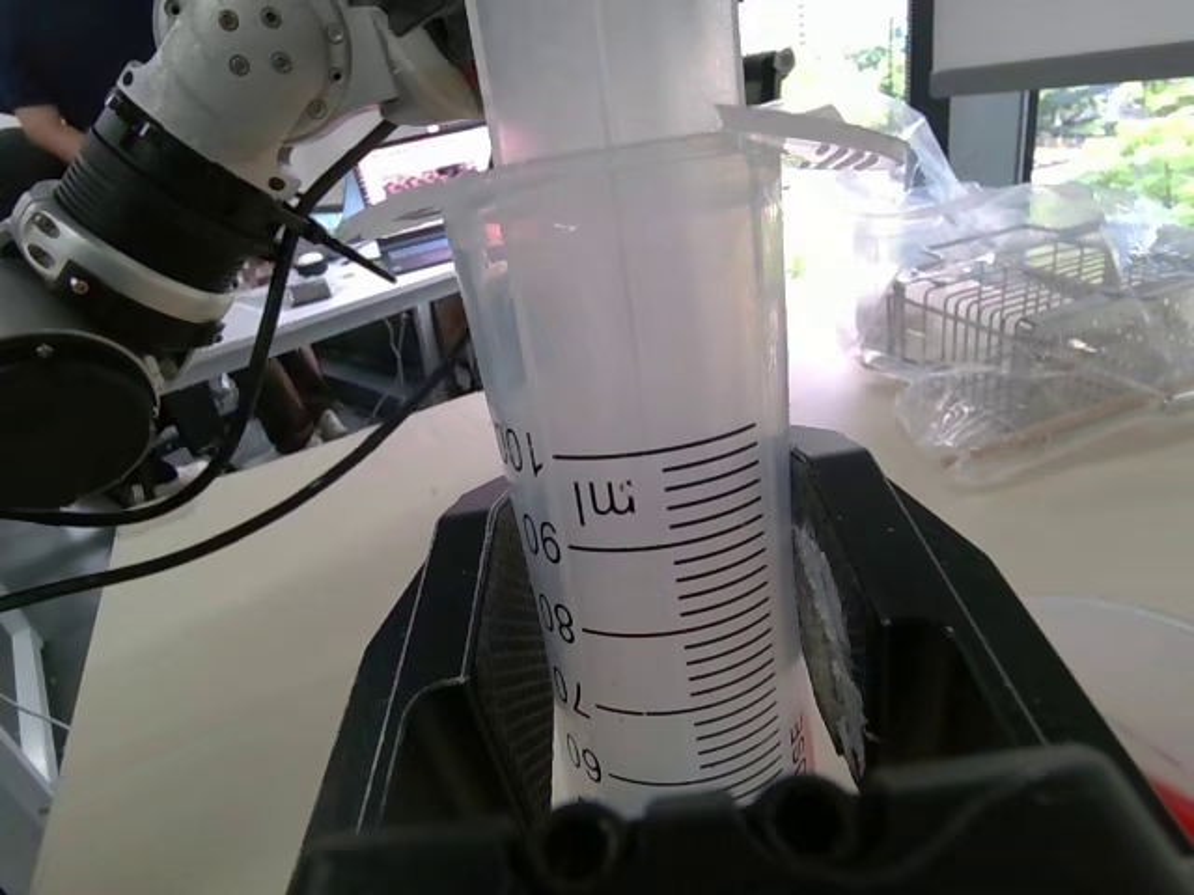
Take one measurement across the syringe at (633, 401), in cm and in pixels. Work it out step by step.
Physical span ≈ 3.2 cm
Edges: (491, 409), (786, 393)
Span in pixels = sqrt((786 - 491)^2 + (409 - 393)^2) = 295 px
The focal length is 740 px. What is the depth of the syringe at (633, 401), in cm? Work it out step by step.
Depth = focal length * physical span / span in pixels = 740 * 3.2 / 295 = 8.0 cm
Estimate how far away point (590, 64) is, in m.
0.070
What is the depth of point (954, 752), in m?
0.065
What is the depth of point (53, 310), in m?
0.218
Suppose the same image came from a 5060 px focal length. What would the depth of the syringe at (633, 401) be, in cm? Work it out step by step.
Depth = focal length * physical span / span in pixels = 5060 * 3.2 / 295 = 54.9 cm
